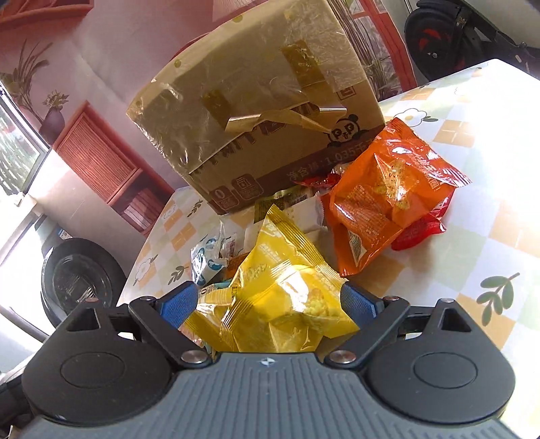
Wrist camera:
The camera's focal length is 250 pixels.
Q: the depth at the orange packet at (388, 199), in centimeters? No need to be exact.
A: 17 centimeters
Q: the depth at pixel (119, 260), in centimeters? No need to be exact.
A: 121 centimeters
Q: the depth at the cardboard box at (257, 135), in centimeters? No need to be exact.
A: 30 centimeters
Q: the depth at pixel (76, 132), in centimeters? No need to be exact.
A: 56 centimeters
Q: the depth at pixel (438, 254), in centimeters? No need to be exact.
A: 17 centimeters
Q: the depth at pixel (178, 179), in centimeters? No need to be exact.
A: 76 centimeters
